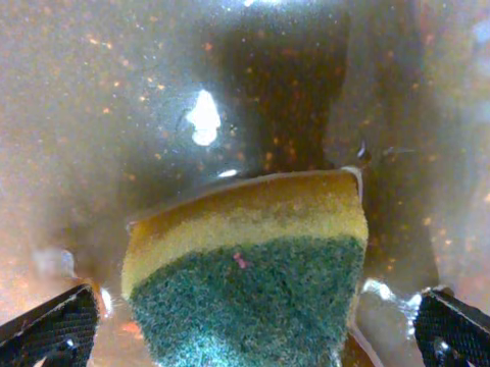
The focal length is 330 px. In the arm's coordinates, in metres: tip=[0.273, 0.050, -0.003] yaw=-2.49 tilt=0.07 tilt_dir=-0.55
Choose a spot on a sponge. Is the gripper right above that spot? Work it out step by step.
Sponge: pixel (248, 266)
Going straight down, the gripper lands at: (253, 303)
Gap right in the picture ≈ 0.000 m
Gap up in the picture ≈ 0.024 m
Picture right, in the arm's axes = (cos(yaw), sin(yaw)) = (cos(-2.49), sin(-2.49)) = (-0.795, -0.606)
Picture up, in the arm's axes = (-sin(yaw), cos(yaw)) = (0.606, -0.795)
Move = gap right × picture right + gap up × picture up = 0.000 × (-0.795, -0.606) + 0.024 × (0.606, -0.795) = (0.015, -0.019) m
New position = tip + move = (0.273, 0.050) + (0.015, -0.019) = (0.288, 0.031) m
Length of the move = √(0.015² + (-0.019)²) = 0.024 m
Lined up (within 0.02 m)? 0.024 ≥ 0.02, so no
